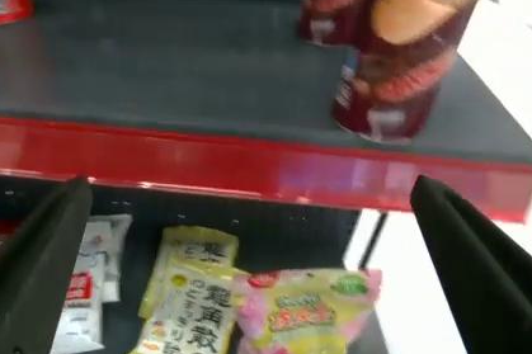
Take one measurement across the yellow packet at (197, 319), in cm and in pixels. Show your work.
Physical size ~ 11.8 cm
Endpoints: (156, 307), (231, 330)
Size in the image = sqrt((231 - 156)**2 + (330 - 307)**2) = 78 px
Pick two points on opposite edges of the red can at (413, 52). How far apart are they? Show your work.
Physical size ~ 5.4 cm
Endpoints: (362, 35), (451, 65)
Size in the image = sqrt((451 - 362)**2 + (65 - 35)**2) = 94 px
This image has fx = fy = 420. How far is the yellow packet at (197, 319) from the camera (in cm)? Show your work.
Depth = focal length * physical size / size in the image = 420 * 11.8 / 78 = 63.5 cm
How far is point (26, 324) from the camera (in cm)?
8.5
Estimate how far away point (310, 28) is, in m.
0.392
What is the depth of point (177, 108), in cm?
29.4
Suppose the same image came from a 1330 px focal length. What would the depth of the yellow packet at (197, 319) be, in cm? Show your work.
Depth = focal length * physical size / size in the image = 1330 * 11.8 / 78 = 201.2 cm
